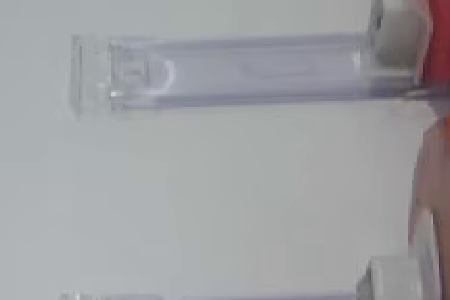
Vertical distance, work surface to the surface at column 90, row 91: 0.0 cm.
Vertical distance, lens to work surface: 32.0 cm.
